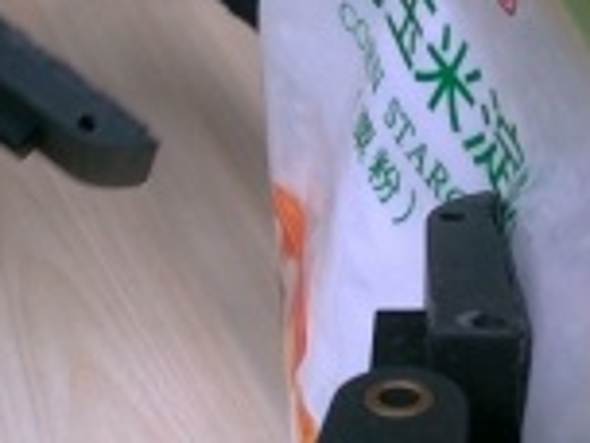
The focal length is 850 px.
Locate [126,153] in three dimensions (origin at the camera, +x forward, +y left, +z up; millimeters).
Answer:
(153, 29, 12)

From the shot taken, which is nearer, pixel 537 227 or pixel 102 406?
pixel 537 227

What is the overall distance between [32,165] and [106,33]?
0.189 ft

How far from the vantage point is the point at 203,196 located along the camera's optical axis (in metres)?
0.262

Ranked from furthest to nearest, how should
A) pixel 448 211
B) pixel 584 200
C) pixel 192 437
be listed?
pixel 192 437, pixel 448 211, pixel 584 200

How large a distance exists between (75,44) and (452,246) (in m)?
0.251

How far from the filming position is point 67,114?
152 millimetres

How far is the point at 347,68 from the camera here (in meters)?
0.147

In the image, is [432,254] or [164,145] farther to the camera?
[164,145]

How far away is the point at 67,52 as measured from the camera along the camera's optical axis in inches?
12.32

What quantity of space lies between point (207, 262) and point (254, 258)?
0.045ft

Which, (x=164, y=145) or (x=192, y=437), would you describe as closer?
(x=192, y=437)

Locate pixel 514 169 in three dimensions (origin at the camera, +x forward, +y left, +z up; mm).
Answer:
(96, -26, 6)

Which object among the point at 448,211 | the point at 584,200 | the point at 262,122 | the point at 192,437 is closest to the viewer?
the point at 584,200

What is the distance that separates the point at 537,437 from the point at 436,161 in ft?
0.165

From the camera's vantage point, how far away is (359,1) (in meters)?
0.137

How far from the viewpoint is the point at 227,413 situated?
0.727 feet

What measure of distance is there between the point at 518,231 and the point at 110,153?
85mm

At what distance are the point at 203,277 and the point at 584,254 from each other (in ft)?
0.575

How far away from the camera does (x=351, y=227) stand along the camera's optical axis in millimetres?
144

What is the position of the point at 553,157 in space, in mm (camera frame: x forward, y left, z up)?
(88, -28, 7)

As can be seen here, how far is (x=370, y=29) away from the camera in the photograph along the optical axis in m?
0.134

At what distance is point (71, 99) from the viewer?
0.153m
